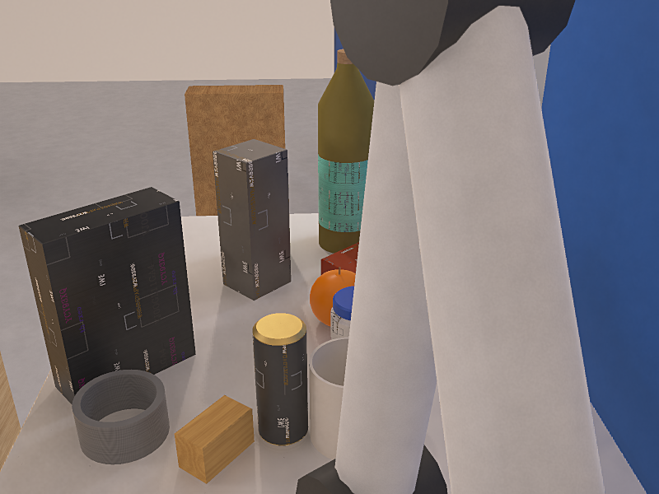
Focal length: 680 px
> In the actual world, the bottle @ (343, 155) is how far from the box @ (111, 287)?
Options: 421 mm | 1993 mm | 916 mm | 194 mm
421 mm
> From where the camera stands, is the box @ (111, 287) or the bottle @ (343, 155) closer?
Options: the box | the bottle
the box
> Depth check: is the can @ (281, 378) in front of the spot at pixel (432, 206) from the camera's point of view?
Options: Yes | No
No
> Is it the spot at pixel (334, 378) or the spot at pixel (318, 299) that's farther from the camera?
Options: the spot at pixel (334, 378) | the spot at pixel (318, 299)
the spot at pixel (318, 299)
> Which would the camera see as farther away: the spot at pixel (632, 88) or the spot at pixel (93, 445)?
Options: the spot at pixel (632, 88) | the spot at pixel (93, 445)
the spot at pixel (632, 88)
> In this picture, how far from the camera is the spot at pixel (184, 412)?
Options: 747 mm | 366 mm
747 mm
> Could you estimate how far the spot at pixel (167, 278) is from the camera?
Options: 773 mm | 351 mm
773 mm
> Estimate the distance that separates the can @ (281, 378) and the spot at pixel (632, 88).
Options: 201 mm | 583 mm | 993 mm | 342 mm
583 mm
